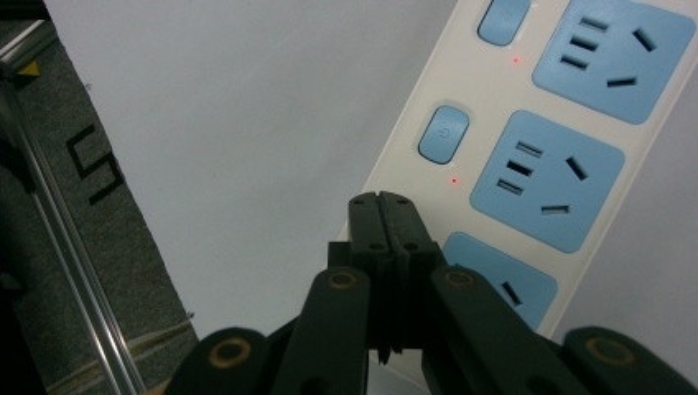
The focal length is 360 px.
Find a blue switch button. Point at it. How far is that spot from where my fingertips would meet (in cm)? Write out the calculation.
Where the fingertips would meet: pixel (381, 218), depth ≈ 11.2 cm
Blue switch button: pixel (446, 127), depth ≈ 11.4 cm
Forward = object depth - fingertip depth = 11.4 - 11.2 = 0.2 cm
Right of the fingertips ≈ 2.1 cm
Down from the fingertips ≈ -2.9 cm
Total distance = √(forward² + right² + down²) = √(0.2² + 2.1² + (-2.9)²) = 3.6 cm
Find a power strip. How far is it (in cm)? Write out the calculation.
Position in the image: (553, 78)
Opposite edges: (426, 65), (634, 176)
Span in the image = √((634 - 426)² + (176 - 65)²) = 236 px
Actual span ≈ 7.0 cm
Depth = focal length · actual span / span in the image = 360 · 7.0 / 236 = 10.7 cm
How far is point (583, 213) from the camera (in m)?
0.104
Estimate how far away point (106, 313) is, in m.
0.970
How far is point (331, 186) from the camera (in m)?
0.150
